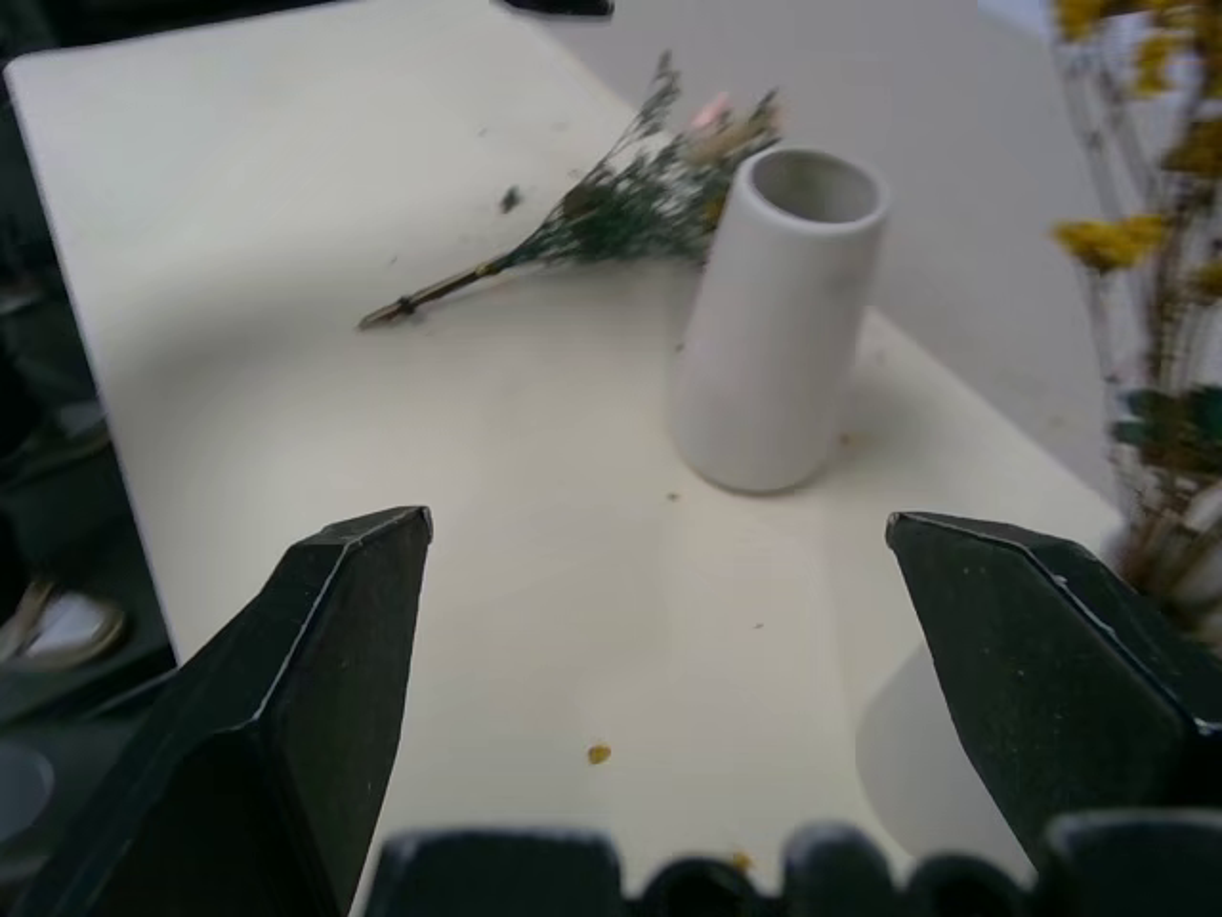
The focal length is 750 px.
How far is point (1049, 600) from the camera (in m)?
0.072
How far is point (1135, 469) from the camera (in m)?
0.185
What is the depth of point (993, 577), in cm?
8.1
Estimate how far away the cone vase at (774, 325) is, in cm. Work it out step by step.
Physical span: about 15.3 cm
Edge pixels: (737, 491), (815, 149)
Span in pixels = sqrt((815 - 737)^2 + (491 - 149)^2) = 351 px
Depth = focal length * physical span / span in pixels = 750 * 15.3 / 351 = 32.7 cm
